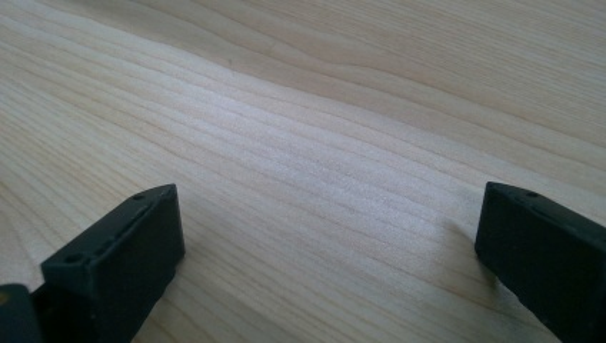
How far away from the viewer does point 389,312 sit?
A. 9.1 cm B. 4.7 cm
A
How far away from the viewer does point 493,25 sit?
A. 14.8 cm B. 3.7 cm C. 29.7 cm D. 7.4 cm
A
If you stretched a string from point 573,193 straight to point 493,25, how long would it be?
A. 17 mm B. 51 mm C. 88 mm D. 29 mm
C
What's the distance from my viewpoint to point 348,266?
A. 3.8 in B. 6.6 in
A
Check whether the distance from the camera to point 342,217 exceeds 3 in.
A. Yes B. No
A
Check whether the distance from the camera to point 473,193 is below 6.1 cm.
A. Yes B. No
B
